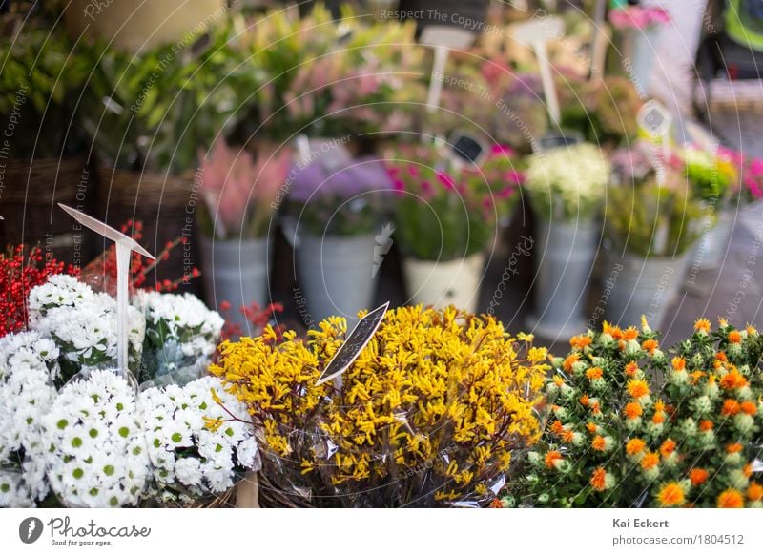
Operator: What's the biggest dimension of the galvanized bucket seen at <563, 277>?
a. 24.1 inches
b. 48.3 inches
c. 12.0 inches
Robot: c
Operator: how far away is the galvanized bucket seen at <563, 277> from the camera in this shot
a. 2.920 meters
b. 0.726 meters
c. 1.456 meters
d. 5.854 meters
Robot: a
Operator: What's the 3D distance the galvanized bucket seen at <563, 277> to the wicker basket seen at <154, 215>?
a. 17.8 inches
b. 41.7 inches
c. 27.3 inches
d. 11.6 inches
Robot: b
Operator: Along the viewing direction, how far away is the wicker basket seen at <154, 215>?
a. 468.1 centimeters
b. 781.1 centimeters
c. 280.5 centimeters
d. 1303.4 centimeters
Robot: c
